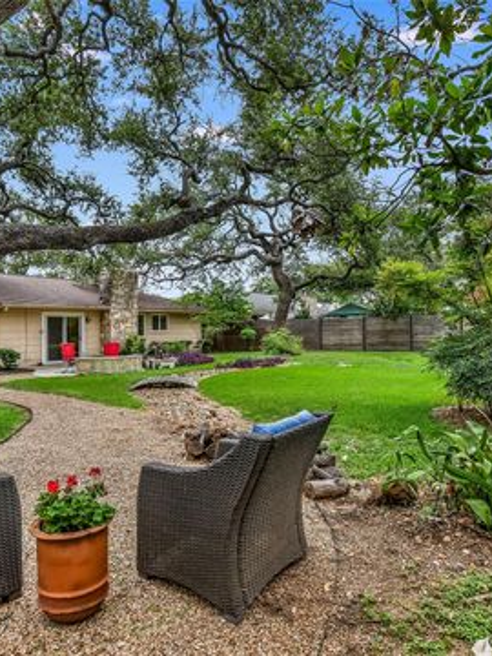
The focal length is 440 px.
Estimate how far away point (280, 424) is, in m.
2.36
